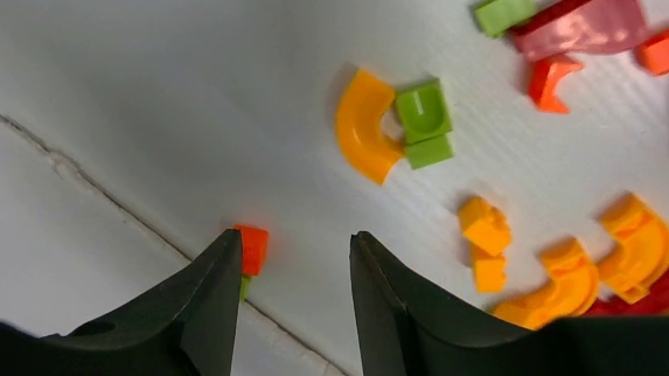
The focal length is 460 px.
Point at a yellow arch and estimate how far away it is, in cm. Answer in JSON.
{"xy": [371, 152], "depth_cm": 17.2}
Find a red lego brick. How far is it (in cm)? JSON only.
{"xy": [600, 20], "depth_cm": 13.0}
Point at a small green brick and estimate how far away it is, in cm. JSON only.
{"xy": [507, 11], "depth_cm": 14.2}
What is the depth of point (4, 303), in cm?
25.0
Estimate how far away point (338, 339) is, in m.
0.22
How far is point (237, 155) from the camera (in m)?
0.19
